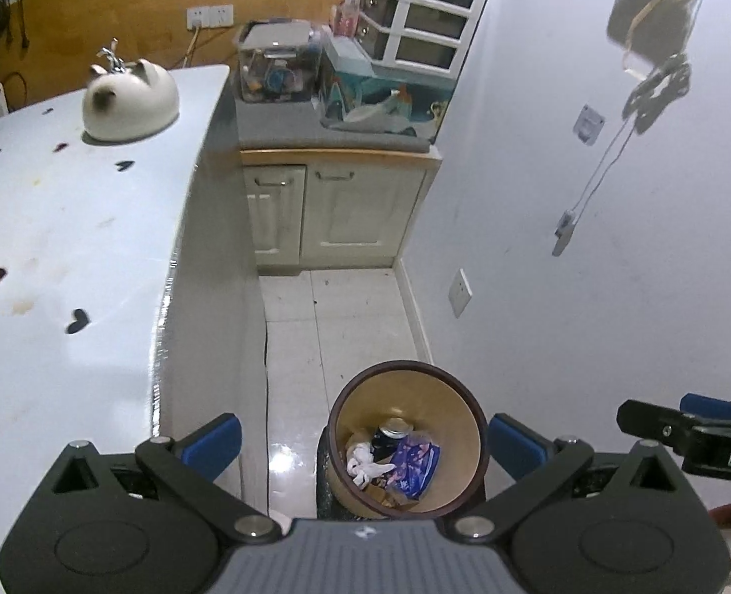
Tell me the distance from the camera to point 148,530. 48 mm
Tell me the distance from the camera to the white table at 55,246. 316 mm
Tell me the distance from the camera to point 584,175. 507 mm
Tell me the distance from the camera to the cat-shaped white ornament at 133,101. 409 mm
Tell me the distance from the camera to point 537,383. 647 mm
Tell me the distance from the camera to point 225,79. 620 mm
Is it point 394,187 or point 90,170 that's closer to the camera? point 90,170
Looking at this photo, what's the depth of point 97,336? 267 mm
